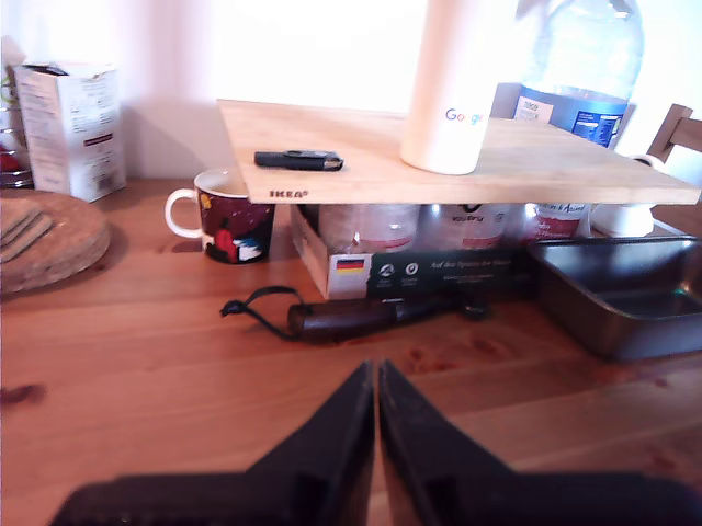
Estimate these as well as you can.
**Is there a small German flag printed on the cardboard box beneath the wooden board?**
Yes, a small German flag is printed on the front of the box.

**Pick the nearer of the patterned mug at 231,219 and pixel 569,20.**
patterned mug at 231,219

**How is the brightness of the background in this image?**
The background is very bright and appears overexposed in places.

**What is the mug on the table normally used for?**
Drinking hot beverages

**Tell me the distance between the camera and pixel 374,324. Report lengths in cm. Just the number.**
44.3

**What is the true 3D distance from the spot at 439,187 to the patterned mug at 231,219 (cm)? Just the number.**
21.0

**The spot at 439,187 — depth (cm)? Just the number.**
41.0

